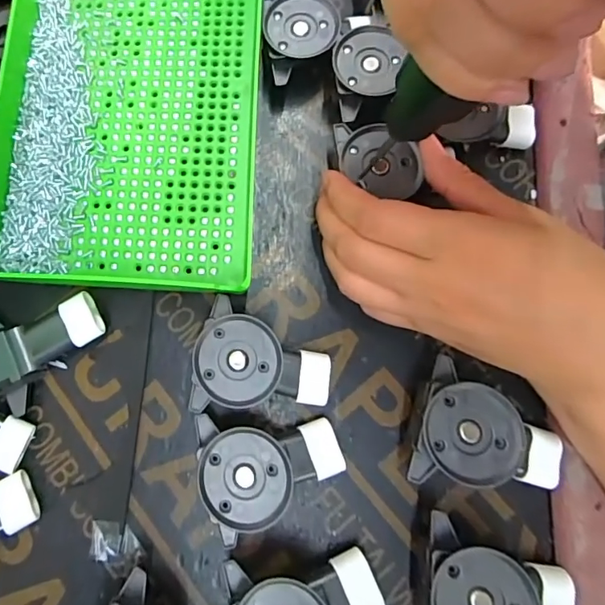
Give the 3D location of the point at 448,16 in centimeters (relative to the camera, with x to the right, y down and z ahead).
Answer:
(3.6, -7.3, 11.8)

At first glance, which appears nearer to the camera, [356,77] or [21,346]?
[21,346]

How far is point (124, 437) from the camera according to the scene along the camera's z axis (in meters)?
0.246

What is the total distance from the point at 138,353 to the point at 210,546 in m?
0.102

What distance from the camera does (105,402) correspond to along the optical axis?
24.6 cm

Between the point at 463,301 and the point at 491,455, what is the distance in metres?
0.072

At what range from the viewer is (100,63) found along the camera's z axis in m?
0.248

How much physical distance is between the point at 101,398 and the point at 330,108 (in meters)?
0.211

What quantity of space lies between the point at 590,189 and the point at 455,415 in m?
0.143

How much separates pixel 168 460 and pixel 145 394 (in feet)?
0.116

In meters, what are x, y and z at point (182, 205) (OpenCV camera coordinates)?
(-0.068, -0.055, 0.248)

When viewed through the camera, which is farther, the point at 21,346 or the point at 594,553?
the point at 594,553

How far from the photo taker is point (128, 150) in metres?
0.247

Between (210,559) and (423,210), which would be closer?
(423,210)

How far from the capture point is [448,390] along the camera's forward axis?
0.238 metres

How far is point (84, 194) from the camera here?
24.1 cm

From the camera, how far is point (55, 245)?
0.235 m

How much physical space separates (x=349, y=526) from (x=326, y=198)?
16.2cm

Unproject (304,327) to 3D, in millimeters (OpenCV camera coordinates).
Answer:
(-2, 12, 263)

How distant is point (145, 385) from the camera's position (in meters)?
0.250

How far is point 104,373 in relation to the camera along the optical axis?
0.812 ft
